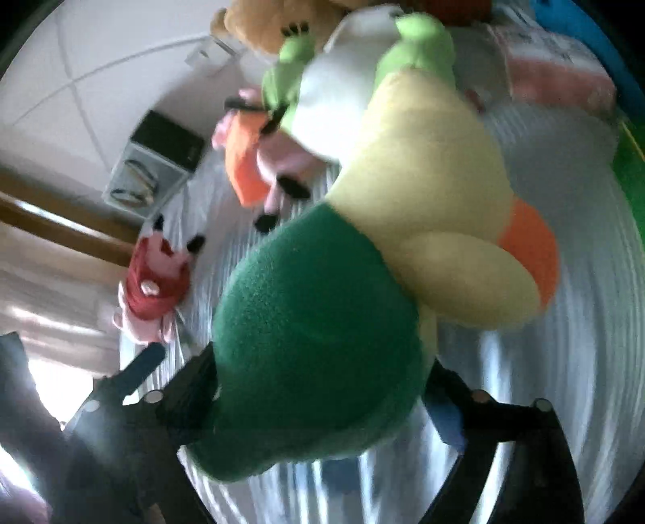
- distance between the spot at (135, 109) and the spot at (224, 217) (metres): 0.41
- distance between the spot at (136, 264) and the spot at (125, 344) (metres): 0.43
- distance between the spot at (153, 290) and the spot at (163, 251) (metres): 0.08
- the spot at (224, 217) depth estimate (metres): 0.31
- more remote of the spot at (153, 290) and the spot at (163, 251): spot at (163, 251)
